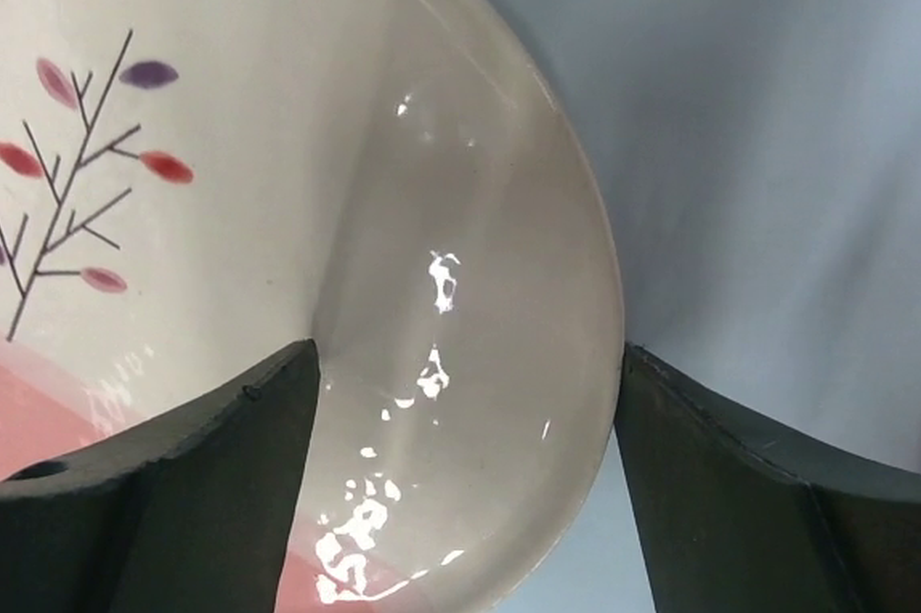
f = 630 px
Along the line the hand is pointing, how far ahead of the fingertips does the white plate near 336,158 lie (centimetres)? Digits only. 2.6
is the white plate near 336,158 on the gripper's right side no
